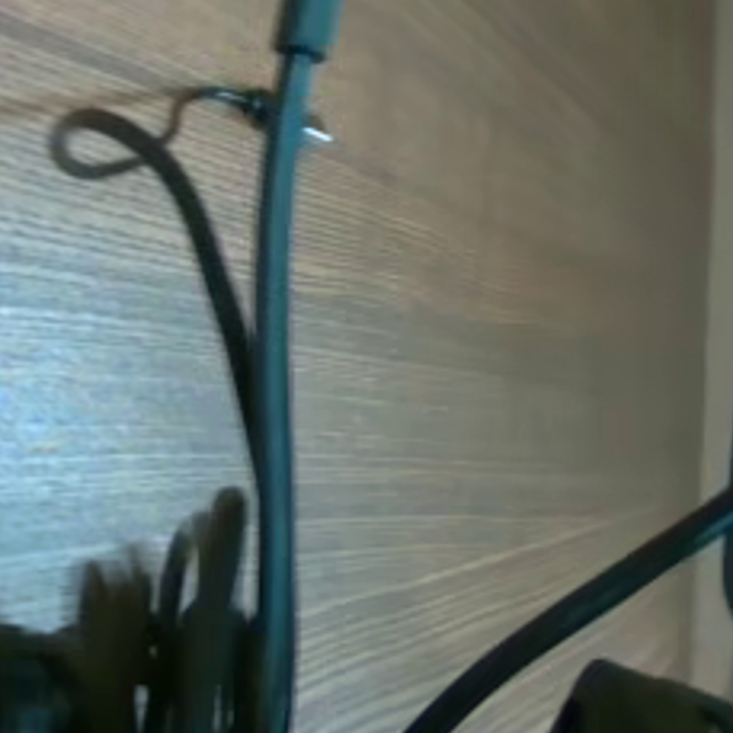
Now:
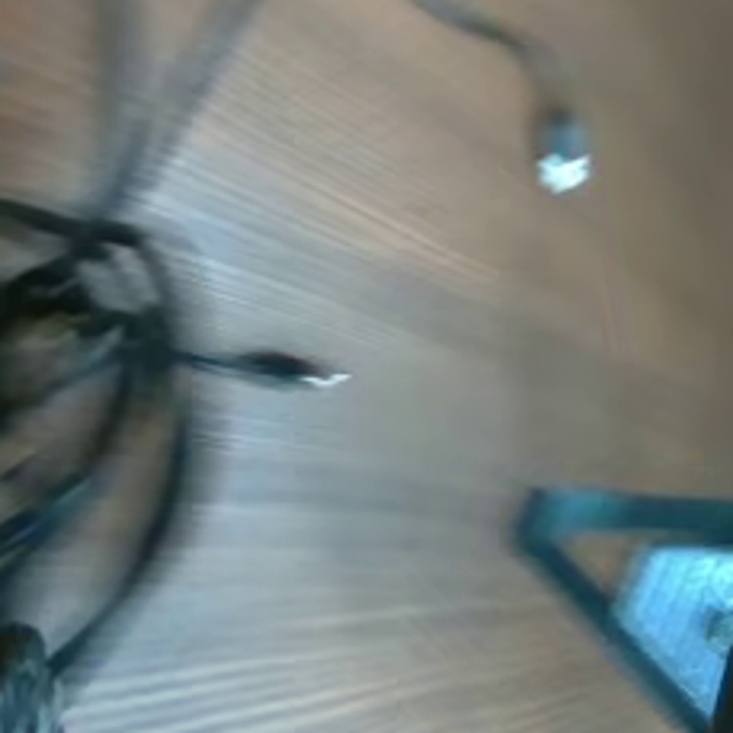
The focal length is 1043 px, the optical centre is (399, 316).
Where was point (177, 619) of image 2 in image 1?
hidden
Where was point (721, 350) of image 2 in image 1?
[583, 292]
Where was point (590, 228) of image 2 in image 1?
[415, 202]
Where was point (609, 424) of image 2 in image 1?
[476, 387]
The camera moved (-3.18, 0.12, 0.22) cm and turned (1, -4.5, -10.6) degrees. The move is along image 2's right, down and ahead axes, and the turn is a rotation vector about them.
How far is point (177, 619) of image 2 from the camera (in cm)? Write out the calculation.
Match in image 1: hidden, so can't triangulate
Depth by eye ≈ 28.0 cm
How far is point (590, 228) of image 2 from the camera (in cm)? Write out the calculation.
Match in image 1: (415, 202)
Lens distortion: small
Corrected for the turn = (415, 202) rotated by (-1, 4.5, 10.6) degrees = (516, 232)
Disparity in x = 516 − 590 = -74 px
Pixels from centre = 516 − 399 = 117 px
Depth = (focal length × move right − pixels from centre × move ahead) / disparity = (1043 × (-3.18) − 117 × 0.22) / (-74) = (-3316.74 − 25.74) / (-74) = -3342.48 / (-74) = 45.2 cm
